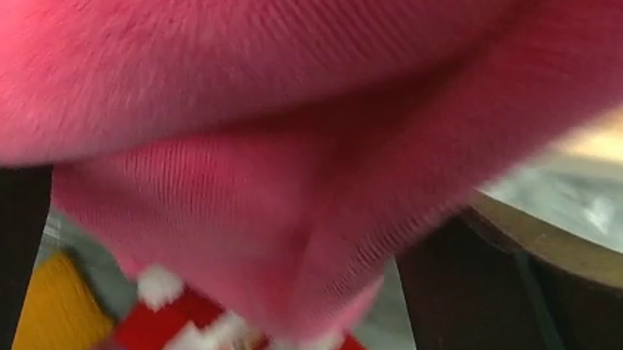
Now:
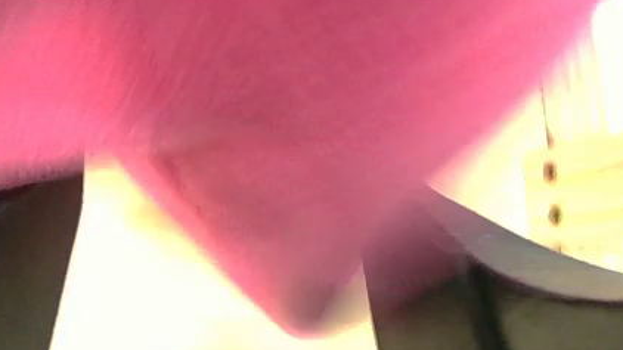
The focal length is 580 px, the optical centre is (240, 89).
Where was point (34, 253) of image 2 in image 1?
on the gripper
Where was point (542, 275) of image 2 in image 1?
on the gripper
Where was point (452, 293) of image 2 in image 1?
on the gripper
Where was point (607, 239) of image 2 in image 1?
out of view
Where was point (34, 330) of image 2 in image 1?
on the gripper
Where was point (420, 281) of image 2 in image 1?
on the gripper
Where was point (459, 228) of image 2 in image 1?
on the gripper
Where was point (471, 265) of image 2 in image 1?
on the gripper
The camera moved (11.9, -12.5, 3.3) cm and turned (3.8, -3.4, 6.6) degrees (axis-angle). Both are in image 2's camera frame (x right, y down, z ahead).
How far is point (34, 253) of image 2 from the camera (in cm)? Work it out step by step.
In image 1: it moves with the camera, so can't triangulate
Depth ≈ 11.5 cm
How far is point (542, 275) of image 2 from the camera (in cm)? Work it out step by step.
In image 1: it moves with the camera, so can't triangulate
Depth ≈ 6.9 cm
